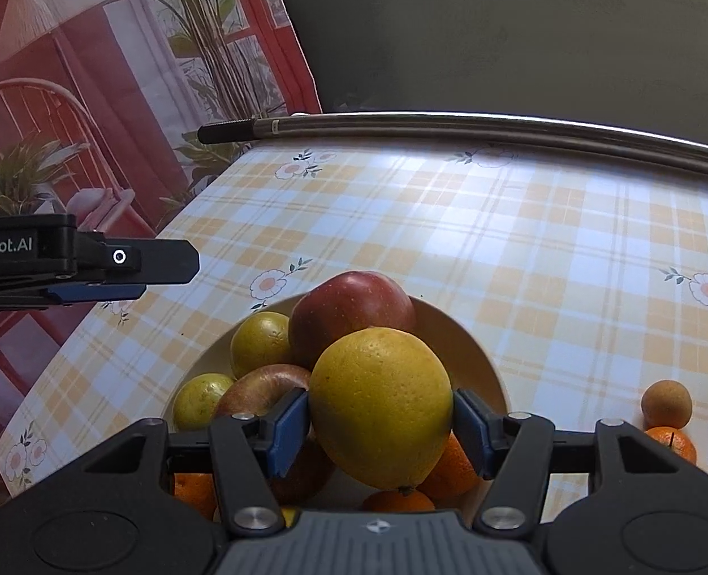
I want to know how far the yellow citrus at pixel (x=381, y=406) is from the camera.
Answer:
11.7 cm.
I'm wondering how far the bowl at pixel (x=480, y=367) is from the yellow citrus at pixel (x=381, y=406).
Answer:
9.8 cm.
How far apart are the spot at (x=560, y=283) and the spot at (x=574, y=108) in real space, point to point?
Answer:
123.3 cm.
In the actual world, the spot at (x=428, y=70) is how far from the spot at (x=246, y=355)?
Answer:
141.6 cm.
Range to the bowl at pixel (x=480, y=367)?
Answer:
19.8 cm.
